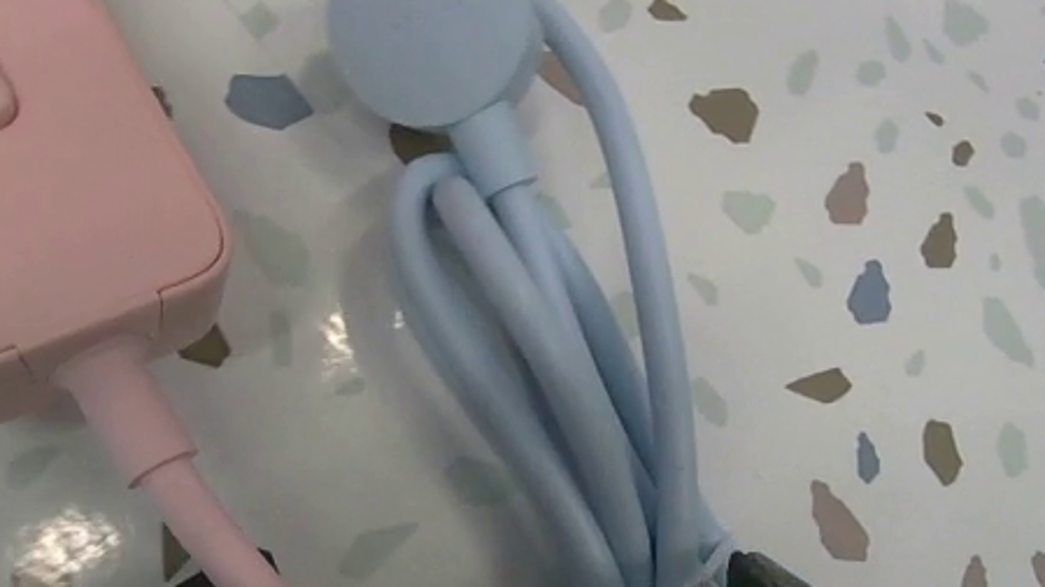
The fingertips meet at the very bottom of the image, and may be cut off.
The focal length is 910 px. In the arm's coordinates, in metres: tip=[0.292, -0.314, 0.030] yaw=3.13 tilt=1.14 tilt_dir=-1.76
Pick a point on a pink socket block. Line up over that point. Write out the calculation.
Pink socket block: at (5, 194)
Spot straight below the gripper: (462, 583)
Offset right in the image ≈ -0.073 m
Offset up in the image ≈ 0.041 m
Image right, in the arm's axes = (cos(yaw), sin(yaw)) = (cos(3.13), sin(3.13)) = (-1.000, 0.012)
Image up, in the arm's axes = (-sin(yaw), cos(yaw)) = (-0.012, -1.000)
Move = offset right × image right + offset up × image up = -0.073 × (-1.000, 0.012) + 0.041 × (-0.012, -1.000) = (0.073, -0.042) m
New position = tip + move = (0.292, -0.314) + (0.073, -0.042) = (0.365, -0.356) m
Distance to move = √(0.073² + (-0.042)²) = 0.084 m
Lined up to begin with (within 0.02 m)? 0.084 ≥ 0.02, so no
